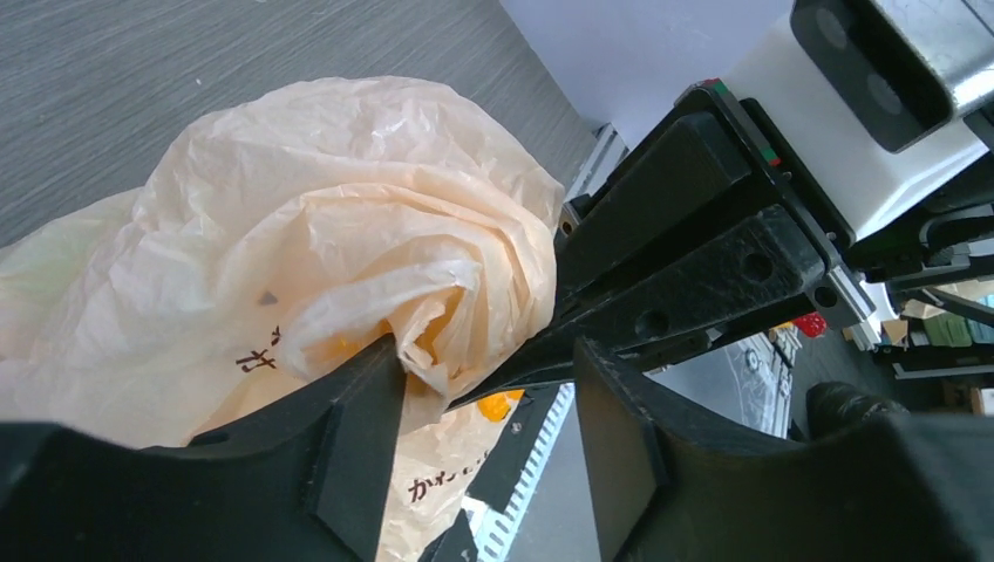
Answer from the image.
Input: How far to the left or right of where the gripper is pointing is the bag at pixel (336, 221)? Report lengths in centimetres.
Output: 4.5cm to the left, more or less.
Input: Please estimate how far the bag at pixel (336, 221) lies ahead of the gripper tips along its pointing axis. Report lengths in centimetres.
Output: 3.0cm along the approach axis.
